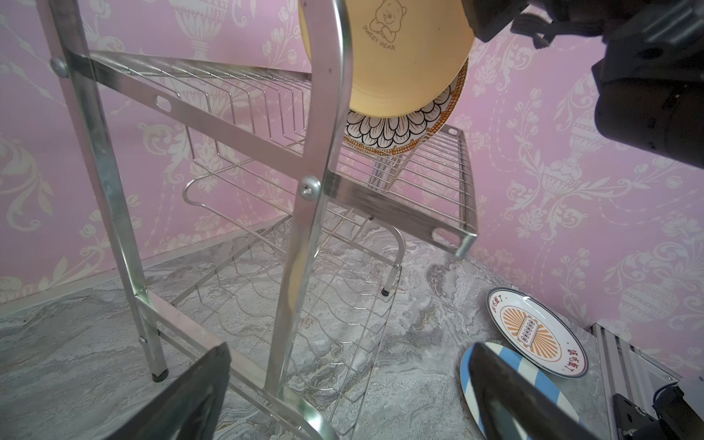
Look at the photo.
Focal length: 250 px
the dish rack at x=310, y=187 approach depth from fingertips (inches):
1.4
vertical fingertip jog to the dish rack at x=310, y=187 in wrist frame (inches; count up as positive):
+2.0
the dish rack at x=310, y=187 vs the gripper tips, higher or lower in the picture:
higher
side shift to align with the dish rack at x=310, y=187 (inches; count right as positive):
-0.6
